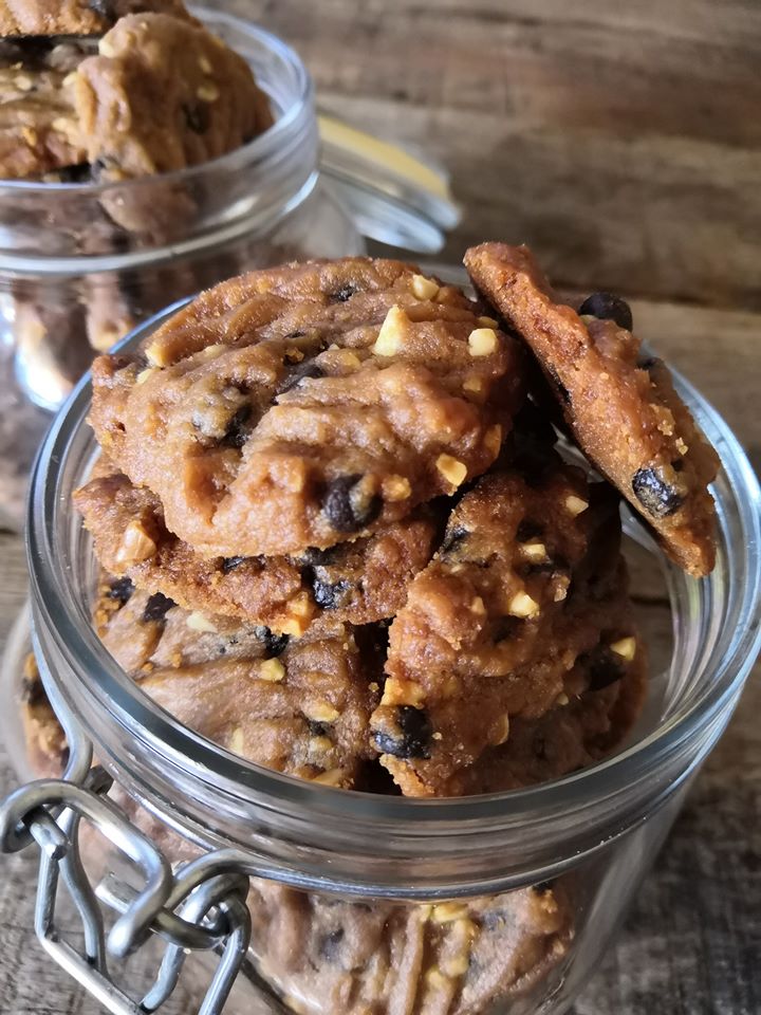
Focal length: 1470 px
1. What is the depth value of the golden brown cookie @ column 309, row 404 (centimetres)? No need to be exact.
around 20 centimetres
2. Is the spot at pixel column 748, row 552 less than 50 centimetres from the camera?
yes
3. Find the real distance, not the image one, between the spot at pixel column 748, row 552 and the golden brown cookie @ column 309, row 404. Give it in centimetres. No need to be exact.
around 8 centimetres
